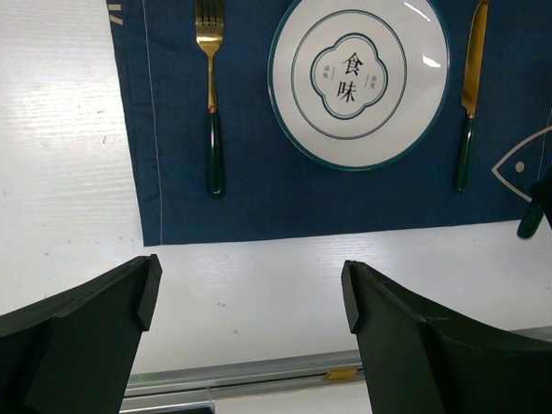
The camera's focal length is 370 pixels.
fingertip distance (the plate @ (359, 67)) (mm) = 282
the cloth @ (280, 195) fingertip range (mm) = 240
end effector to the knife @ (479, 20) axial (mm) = 304
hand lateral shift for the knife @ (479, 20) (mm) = right 217
